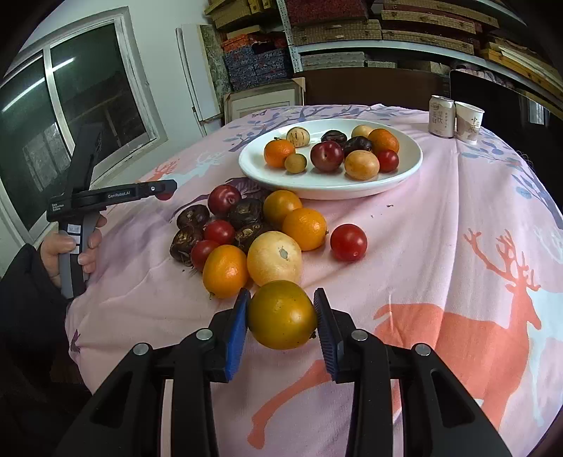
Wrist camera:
**Tell me how far into the scene the white oval plate at (409,156) sits, measured from the camera.
A) 6.4 inches
B) 13.3 inches
C) 9.3 inches**
C

**For a two-finger grasp, how wide is the red tomato at (348,240)?
A) 0.6 inches
B) 1.1 inches**
B

**Range to the red tomato at (348,240)?
A) 6.2 inches
B) 9.8 inches**
A

**How much distance lies between the red tomato at (348,240) and the pale yellow round fruit at (362,130), point to point?
A) 8.6 inches
B) 4.0 inches**
A

**Estimate the distance from the camera to the pale yellow round fruit at (362,130).
A) 3.2 inches
B) 7.4 inches
C) 11.2 inches
D) 4.8 inches**
C

